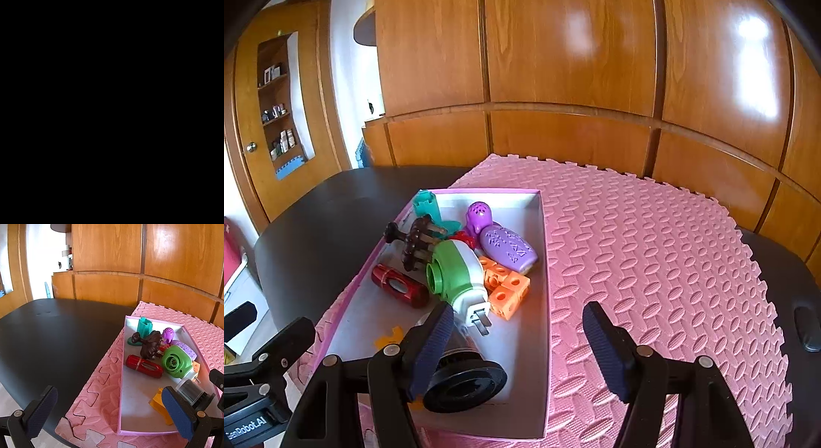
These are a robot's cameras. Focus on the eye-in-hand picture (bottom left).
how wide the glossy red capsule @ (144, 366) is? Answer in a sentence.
The estimated width of the glossy red capsule @ (144, 366) is 2.5cm.
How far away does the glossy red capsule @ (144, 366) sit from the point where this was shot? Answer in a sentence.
The distance between the lens and the glossy red capsule @ (144, 366) is 21.3cm.
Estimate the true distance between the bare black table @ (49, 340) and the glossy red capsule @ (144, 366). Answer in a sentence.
Measured in 3D, the distance from the bare black table @ (49, 340) to the glossy red capsule @ (144, 366) is 28.7cm.
